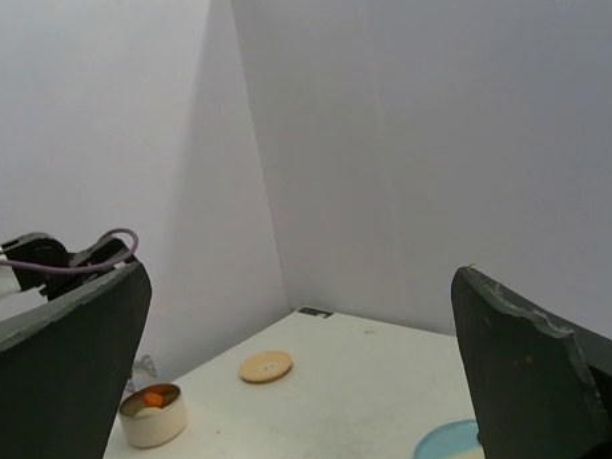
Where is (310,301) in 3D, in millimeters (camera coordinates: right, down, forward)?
(14, 196, 1434)

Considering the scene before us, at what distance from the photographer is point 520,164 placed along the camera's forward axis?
932 millimetres

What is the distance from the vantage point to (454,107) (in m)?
0.99

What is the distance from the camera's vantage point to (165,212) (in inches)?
47.10

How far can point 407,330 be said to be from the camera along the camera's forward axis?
120.3 cm

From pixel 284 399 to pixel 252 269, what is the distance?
44.3 centimetres

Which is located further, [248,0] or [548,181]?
[248,0]

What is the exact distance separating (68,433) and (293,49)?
3.920 ft

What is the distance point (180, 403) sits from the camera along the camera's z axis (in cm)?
97.2

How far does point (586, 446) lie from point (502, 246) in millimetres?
992

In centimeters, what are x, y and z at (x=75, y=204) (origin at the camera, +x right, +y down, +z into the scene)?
(-46.1, -5.1, 104.9)

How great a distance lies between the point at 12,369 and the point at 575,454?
90 millimetres

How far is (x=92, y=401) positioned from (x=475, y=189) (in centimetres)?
97.8

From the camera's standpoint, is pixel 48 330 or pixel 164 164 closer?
pixel 48 330

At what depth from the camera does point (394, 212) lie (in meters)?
1.16

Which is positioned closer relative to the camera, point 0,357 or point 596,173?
point 0,357

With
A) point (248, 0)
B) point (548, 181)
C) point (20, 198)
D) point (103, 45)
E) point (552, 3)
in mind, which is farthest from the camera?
point (248, 0)

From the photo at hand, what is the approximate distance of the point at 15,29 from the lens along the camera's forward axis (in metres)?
0.96

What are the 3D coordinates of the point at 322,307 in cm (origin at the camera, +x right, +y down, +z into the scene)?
(4.6, 21.1, 141.2)

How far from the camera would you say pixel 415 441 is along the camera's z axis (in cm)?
83.1

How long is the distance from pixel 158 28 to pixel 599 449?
124.2 cm

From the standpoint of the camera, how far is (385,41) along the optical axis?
3.434 ft

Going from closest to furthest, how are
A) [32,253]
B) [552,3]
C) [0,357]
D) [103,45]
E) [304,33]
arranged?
[0,357] < [32,253] < [552,3] < [103,45] < [304,33]
